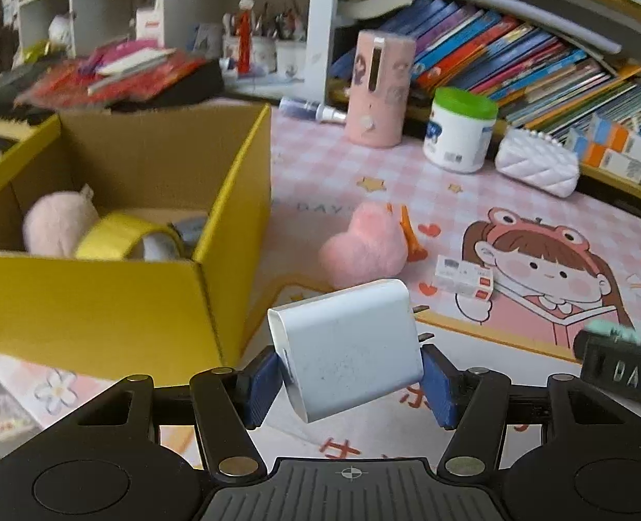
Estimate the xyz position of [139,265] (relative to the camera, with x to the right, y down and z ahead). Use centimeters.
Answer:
(-8.1, 0.2, 16.0)

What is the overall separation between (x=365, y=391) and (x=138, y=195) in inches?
13.62

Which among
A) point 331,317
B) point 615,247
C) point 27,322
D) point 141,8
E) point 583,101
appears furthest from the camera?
point 141,8

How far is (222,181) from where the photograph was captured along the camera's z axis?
1.195ft

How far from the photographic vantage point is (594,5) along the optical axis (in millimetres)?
408

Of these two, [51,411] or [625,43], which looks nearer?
[51,411]

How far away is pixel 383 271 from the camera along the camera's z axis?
0.297m

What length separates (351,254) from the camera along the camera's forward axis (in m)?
0.288

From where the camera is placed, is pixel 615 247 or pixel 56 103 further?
pixel 56 103

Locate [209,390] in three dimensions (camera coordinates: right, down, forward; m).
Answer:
(-0.029, 0.033, 0.093)

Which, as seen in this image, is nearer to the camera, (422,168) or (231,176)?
(231,176)

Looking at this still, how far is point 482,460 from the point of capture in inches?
2.34

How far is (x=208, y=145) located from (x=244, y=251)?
0.447 feet

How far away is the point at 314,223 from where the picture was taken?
387 mm

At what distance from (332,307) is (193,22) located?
910 mm

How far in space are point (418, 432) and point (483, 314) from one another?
0.128 metres

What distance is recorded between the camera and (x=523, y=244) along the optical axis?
1.260 ft

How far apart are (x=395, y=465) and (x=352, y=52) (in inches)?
26.69

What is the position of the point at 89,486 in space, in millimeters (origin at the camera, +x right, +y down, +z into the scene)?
(-41, 38, 49)

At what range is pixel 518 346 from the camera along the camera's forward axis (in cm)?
27.9

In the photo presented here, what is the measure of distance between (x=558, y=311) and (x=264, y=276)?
0.270 meters

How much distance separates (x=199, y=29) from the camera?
0.736m

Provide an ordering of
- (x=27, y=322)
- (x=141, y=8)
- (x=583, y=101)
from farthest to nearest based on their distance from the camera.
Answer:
(x=141, y=8) > (x=583, y=101) > (x=27, y=322)
